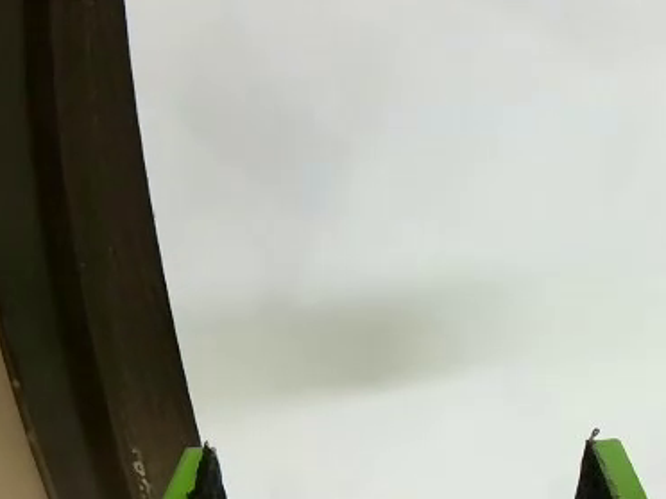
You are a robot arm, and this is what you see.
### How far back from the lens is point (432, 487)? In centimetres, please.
21.2 cm.

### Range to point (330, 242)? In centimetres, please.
17.7 cm.

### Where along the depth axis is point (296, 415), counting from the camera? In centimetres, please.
19.2 cm.

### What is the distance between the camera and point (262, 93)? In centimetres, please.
16.1 cm.

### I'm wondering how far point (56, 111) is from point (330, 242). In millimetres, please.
81 mm.

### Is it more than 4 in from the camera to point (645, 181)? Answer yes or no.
Yes.

